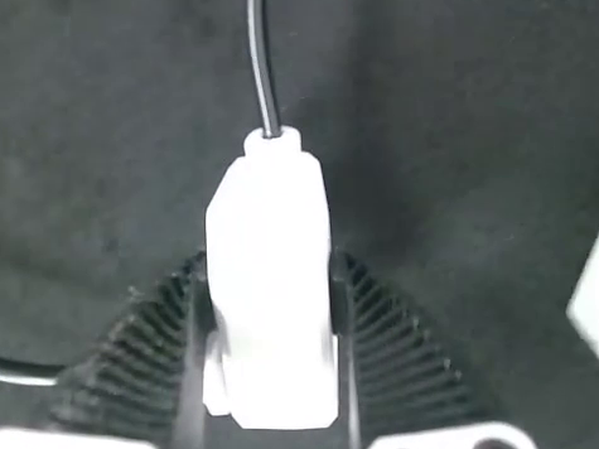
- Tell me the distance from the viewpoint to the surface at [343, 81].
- 125 millimeters
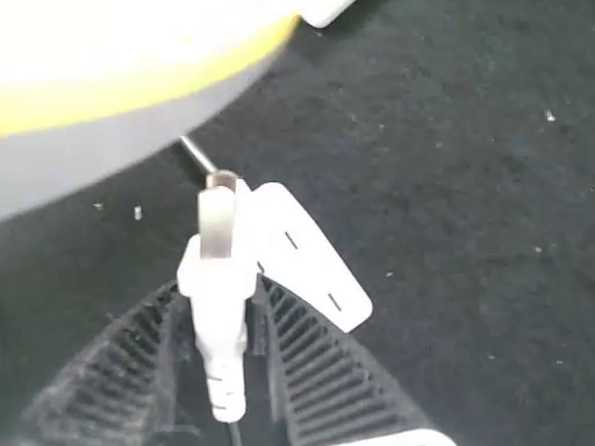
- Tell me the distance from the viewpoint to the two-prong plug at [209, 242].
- 105 millimeters
